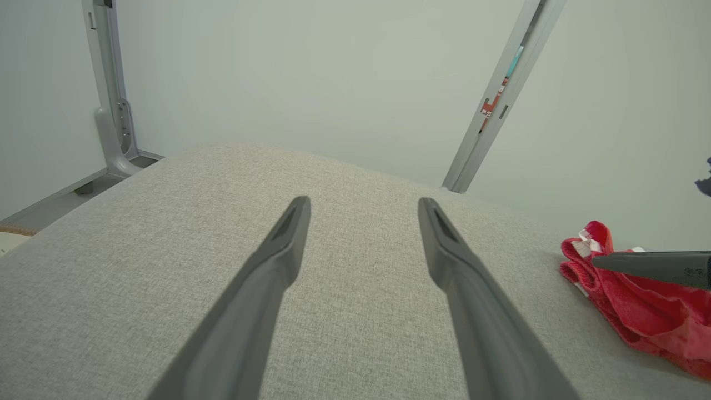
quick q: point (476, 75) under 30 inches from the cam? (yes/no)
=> yes
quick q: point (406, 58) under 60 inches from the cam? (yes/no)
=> yes
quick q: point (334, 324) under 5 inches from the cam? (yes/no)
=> no
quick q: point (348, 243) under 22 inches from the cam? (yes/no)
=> yes
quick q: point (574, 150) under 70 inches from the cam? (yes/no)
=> yes
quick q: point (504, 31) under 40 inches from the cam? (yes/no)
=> yes
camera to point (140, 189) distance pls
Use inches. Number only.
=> 12.1
